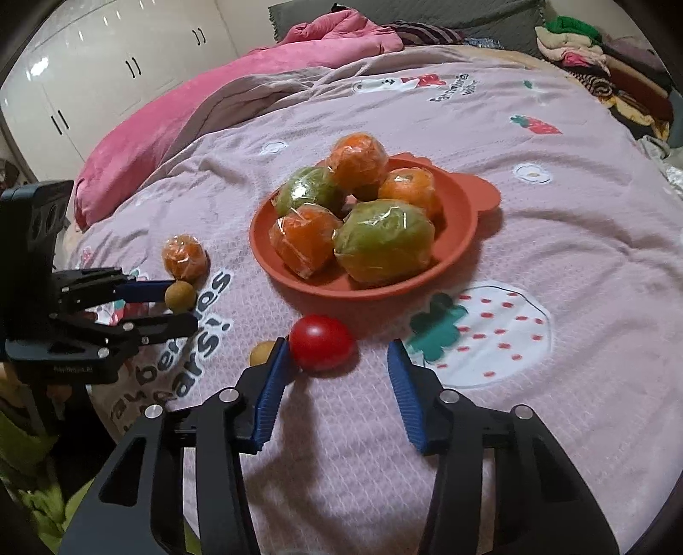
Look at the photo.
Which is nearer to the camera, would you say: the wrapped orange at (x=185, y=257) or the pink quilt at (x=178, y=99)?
The wrapped orange sits closer.

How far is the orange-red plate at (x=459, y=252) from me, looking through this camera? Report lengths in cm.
The camera is 11.1 cm from the orange-red plate at (x=459, y=252).

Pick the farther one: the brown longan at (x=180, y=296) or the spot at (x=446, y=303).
I think the brown longan at (x=180, y=296).

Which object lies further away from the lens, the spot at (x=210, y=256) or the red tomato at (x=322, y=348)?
I think the spot at (x=210, y=256).

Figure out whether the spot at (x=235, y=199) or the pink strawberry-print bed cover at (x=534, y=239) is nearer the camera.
The pink strawberry-print bed cover at (x=534, y=239) is nearer the lens.

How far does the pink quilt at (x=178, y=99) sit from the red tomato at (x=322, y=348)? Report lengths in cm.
Looks like 60.1 cm.

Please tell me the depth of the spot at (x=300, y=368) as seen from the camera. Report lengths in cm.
The spot at (x=300, y=368) sits about 12.9 cm away.

